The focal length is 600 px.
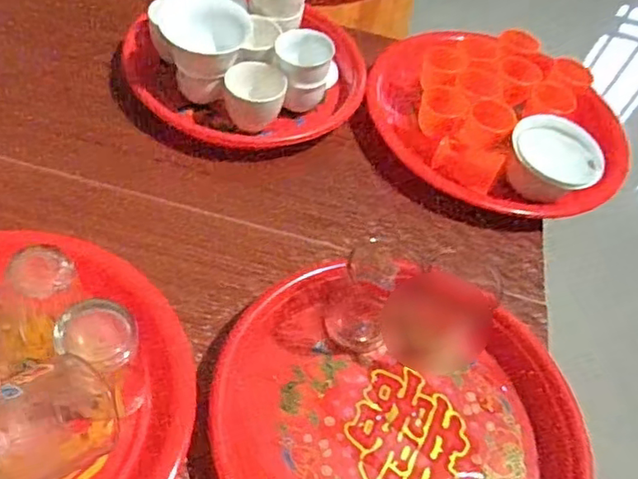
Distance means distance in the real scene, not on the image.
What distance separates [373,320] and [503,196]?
0.602 ft

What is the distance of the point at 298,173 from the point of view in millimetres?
572

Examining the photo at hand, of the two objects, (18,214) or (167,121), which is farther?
(167,121)

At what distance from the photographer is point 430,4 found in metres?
1.749

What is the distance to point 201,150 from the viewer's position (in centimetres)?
57.2

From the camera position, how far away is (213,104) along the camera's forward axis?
0.570 m

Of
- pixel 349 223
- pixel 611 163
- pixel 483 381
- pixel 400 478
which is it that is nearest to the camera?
pixel 400 478

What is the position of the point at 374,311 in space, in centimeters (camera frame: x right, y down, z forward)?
(4.2, 5.7, 48.0)

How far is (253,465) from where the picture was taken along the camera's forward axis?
0.386 m

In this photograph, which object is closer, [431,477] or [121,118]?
[431,477]

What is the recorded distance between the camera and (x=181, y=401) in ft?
1.318

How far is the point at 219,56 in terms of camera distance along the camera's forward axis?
552mm

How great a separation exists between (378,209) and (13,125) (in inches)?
13.93

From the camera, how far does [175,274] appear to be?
0.498 meters

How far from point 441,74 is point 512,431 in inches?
13.41

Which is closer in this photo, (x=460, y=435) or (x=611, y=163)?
(x=460, y=435)

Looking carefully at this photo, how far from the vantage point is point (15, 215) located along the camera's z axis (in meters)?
0.487

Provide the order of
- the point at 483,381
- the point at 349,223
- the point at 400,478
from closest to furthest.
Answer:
the point at 400,478 → the point at 483,381 → the point at 349,223

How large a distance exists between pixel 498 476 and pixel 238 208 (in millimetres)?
302

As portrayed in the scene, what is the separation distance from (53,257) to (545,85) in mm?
488

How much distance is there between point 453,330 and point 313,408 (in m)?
0.133

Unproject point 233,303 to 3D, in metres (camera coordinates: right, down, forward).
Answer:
(-0.069, 0.052, 0.478)

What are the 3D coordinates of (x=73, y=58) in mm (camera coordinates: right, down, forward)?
(-253, -186, 608)
